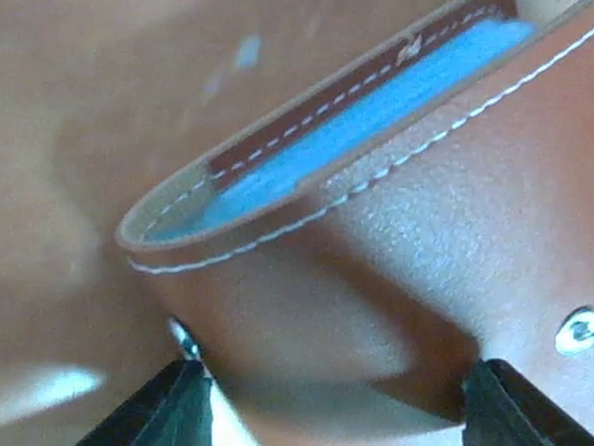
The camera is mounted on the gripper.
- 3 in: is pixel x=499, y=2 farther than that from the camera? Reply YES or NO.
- YES
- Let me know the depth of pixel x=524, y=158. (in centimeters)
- 8.5 cm
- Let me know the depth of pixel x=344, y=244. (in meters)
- 0.078 m
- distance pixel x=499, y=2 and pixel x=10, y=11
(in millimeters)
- 77 mm
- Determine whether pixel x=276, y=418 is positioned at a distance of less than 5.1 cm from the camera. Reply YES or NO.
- NO
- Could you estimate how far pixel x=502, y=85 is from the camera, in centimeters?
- 7.9 cm
